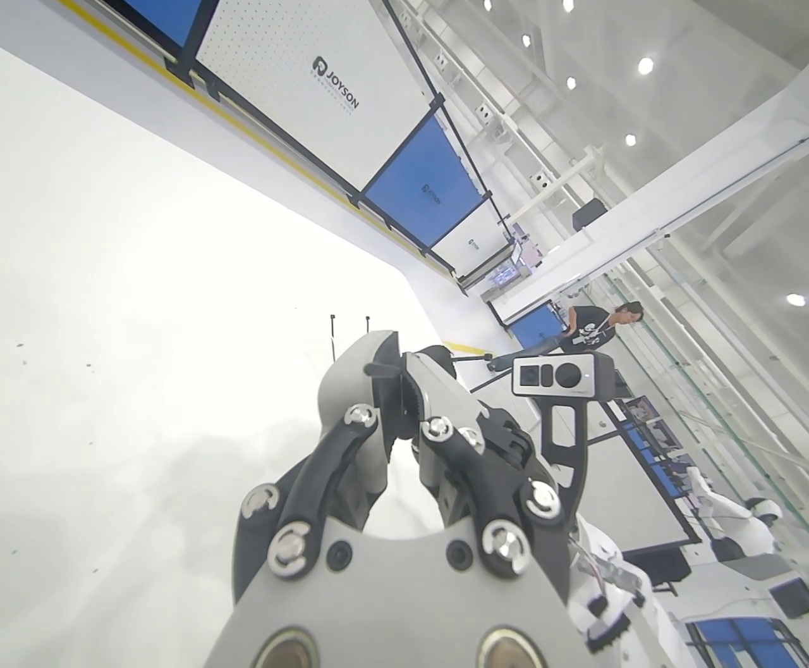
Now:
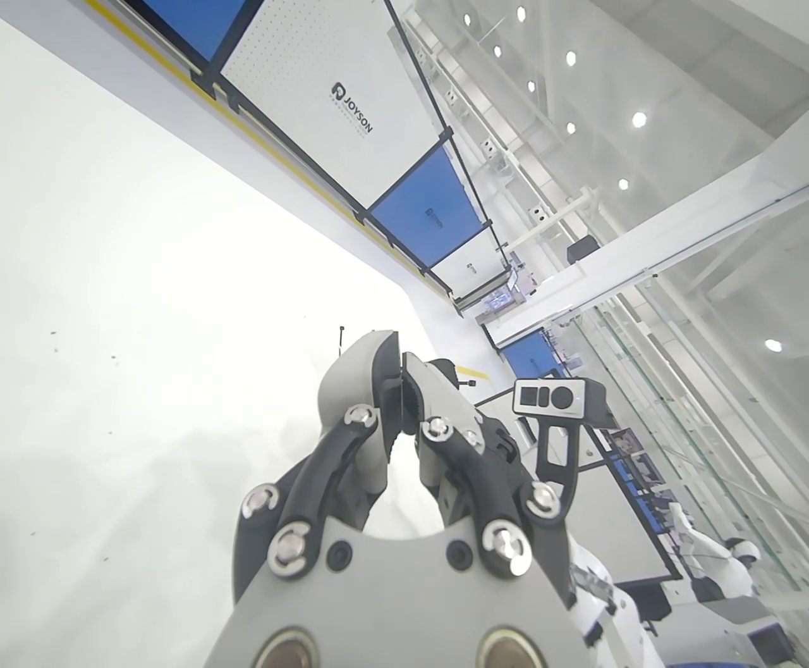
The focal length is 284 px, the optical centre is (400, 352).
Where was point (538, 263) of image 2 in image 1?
[543, 233]
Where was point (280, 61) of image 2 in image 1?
[257, 40]
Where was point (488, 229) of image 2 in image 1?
[488, 201]
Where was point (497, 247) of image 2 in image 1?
[498, 220]
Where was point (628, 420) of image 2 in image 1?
[643, 387]
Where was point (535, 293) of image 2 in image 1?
[541, 265]
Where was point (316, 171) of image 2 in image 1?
[305, 154]
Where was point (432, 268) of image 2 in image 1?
[433, 248]
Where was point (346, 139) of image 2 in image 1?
[333, 117]
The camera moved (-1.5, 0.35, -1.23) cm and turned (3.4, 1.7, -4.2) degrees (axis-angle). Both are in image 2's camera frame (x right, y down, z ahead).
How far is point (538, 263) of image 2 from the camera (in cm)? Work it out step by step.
Same point in image 1: (543, 233)
Lens distortion: small
With the camera's turn undone = (543, 233) rotated by (-3.4, -1.7, 4.2) degrees = (537, 264)
Parallax in x = 537 - 538 = -1 px, too small to triangulate
Estimated depth: about 417.0 cm
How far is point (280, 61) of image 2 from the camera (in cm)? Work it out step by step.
Same point in image 1: (257, 40)
Lens distortion: too large to triangulate
Estimated depth: about 136.9 cm
